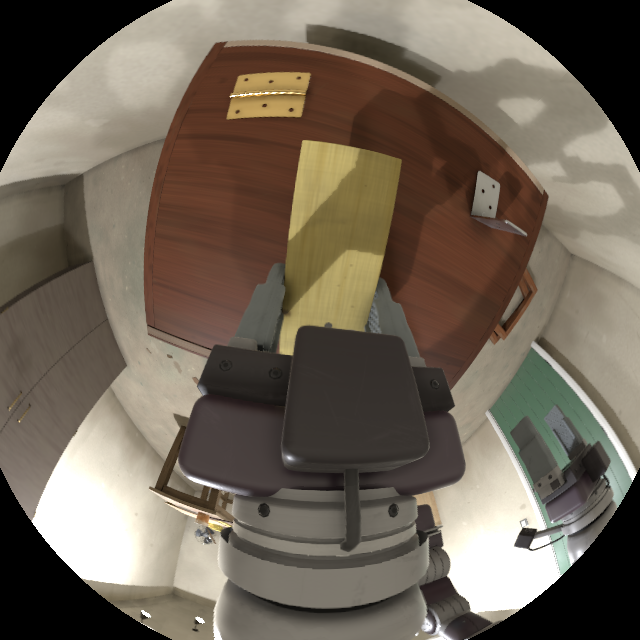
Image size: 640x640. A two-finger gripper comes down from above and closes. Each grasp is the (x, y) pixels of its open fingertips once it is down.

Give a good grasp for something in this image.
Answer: [[494, 235], [500, 213]]

